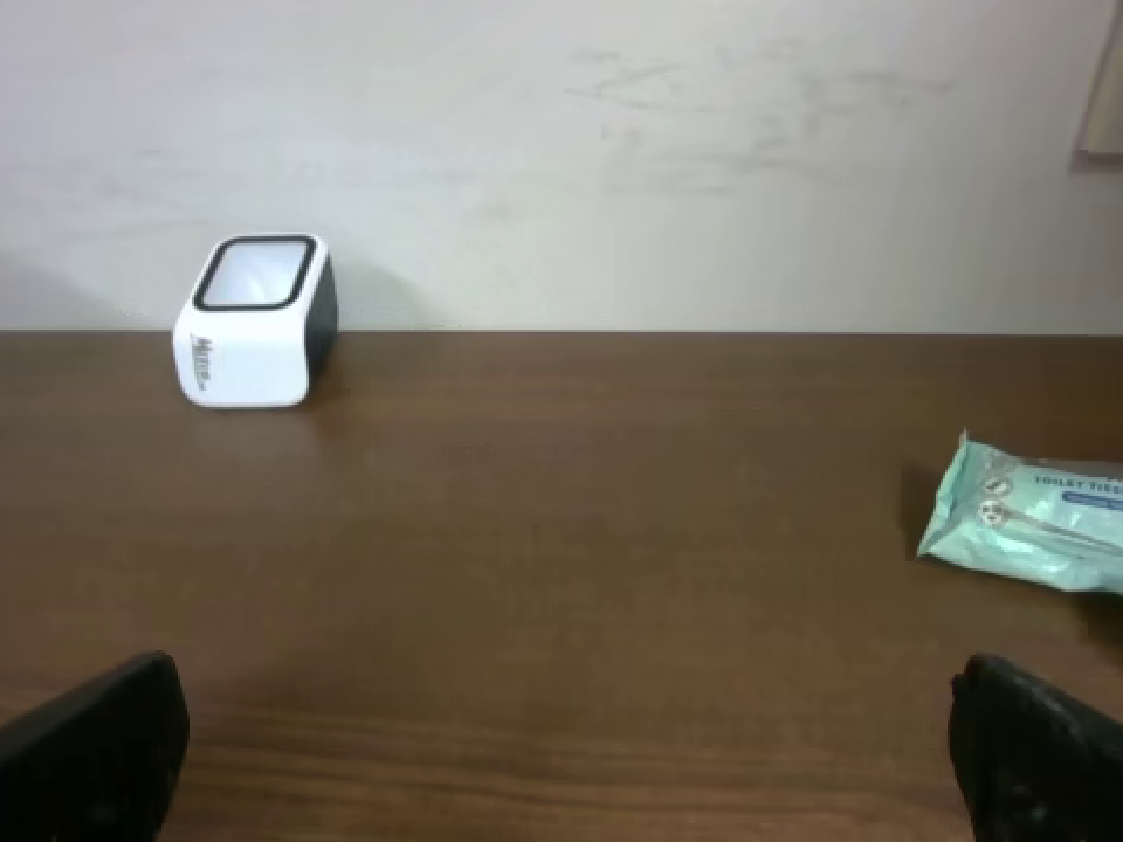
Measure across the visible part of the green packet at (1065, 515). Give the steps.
Actual size ~ 5.8 cm
Edges: (1056, 587), (1073, 464)
Apparent size = sqrt((1073 - 1056)**2 + (587 - 464)**2) = 124 px
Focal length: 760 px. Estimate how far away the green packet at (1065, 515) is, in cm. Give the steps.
Distance from the camera = focal length * actual size / apparent size = 760 * 5.8 / 124 = 35.5 cm
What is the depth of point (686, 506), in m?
0.417
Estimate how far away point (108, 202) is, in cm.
60.6
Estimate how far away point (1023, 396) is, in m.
0.519
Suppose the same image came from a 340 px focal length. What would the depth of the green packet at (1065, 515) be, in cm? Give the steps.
Distance from the camera = focal length * actual size / apparent size = 340 * 5.8 / 124 = 15.9 cm
